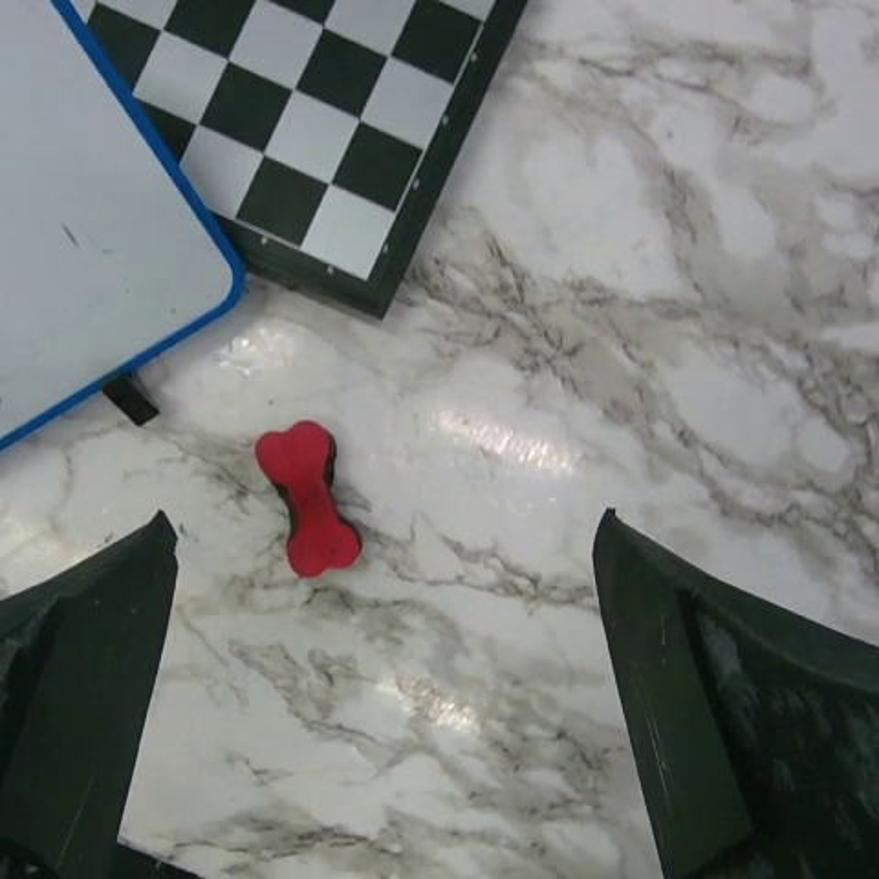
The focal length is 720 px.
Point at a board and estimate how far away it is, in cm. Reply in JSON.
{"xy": [314, 118], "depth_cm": 35.3}
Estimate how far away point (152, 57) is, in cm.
35.1
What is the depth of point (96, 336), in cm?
32.8
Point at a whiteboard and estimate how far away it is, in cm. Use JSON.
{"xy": [21, 248], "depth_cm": 29.4}
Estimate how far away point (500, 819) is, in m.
0.368
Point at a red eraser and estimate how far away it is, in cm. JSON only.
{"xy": [293, 456], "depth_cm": 35.1}
